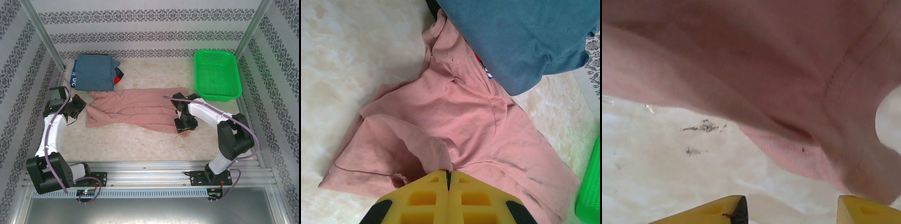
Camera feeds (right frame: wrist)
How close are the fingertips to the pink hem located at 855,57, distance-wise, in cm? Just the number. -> 6.1
